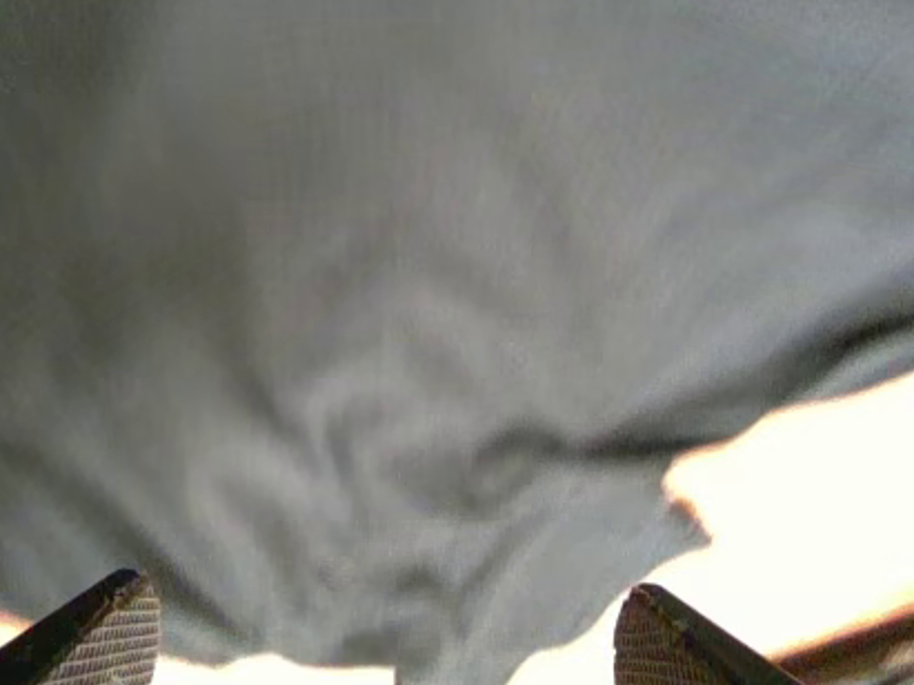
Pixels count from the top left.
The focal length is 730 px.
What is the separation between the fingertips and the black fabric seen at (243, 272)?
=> approximately 11.5 cm
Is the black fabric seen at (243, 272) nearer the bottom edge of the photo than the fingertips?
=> no
